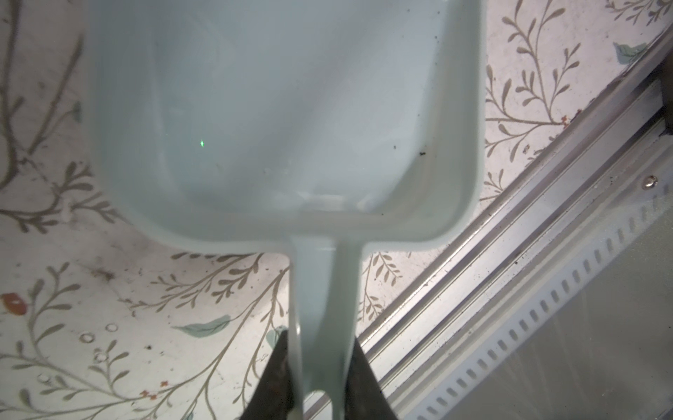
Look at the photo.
In this photo, of the point at (77, 111) and the point at (519, 322), the one closer to the camera is the point at (77, 111).
The z-distance from the camera to the point at (225, 133) is 93 mm.
Straight-line distance, the point at (77, 111) to the point at (376, 114): 116 mm.
From where the picture was taken, the point at (192, 84) is about 89 mm away.
The real-world distance between the point at (519, 322) and the point at (225, 133) is approximately 252 mm.
Looking through the camera, the point at (278, 354) is about 79 mm away.
